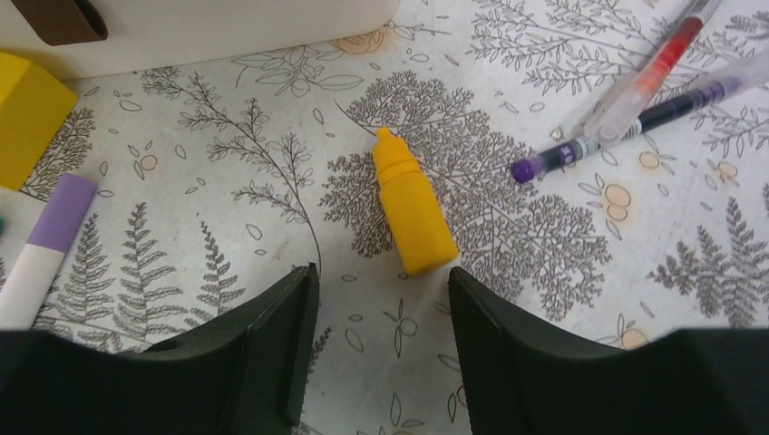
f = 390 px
To be level with the yellow block @ [38, 101], the gripper must still advance sixty-one millimetres.
Seen from the camera, the yellow bottle @ [425, 244] lies at a depth of one hundred forty-two millimetres.
I need to move sideways to line up with the yellow block @ [38, 101], and the move is one hundred forty-four millimetres left.
The side offset from the fingertips to the yellow bottle @ [425, 244] works out to sixteen millimetres right.
